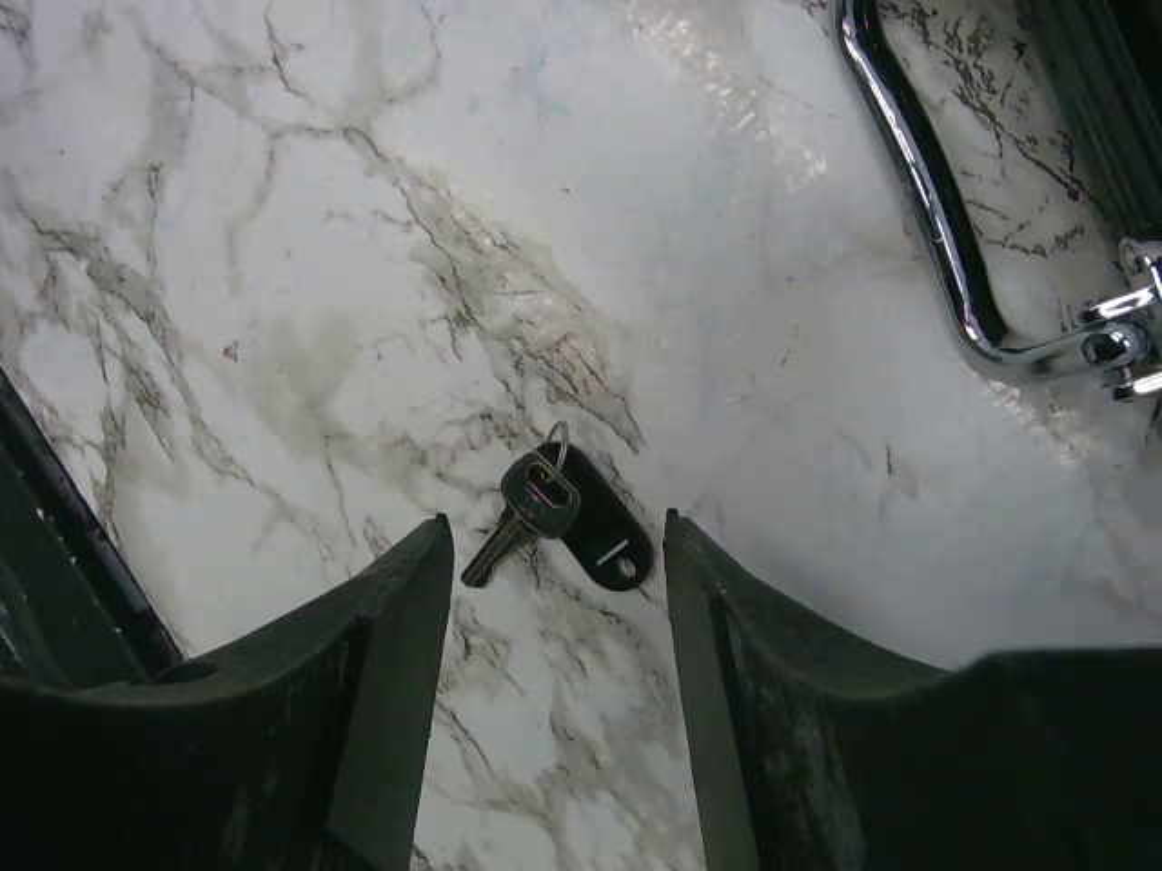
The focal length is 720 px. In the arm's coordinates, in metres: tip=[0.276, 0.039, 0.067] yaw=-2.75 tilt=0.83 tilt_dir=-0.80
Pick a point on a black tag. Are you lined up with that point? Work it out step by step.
Black tag: at (600, 523)
Going straight down, the gripper lands at: (638, 487)
Gap right in the image ≈ -0.011 m
Gap up in the image ≈ -0.011 m
Image right, in the arm's axes = (cos(yaw), sin(yaw)) = (cos(-2.75), sin(-2.75)) = (-0.924, -0.382)
Image up, in the arm's axes = (-sin(yaw), cos(yaw)) = (0.382, -0.924)
Move = gap right × image right + gap up × image up = -0.011 × (-0.924, -0.382) + (-0.011) × (0.382, -0.924) = (0.006, 0.014) m
New position = tip + move = (0.276, 0.039) + (0.006, 0.014) = (0.282, 0.053) m
Distance to move = √(0.006² + 0.014²) = 0.015 m
Lined up (within 0.02 m)? 0.015 < 0.02, so yes
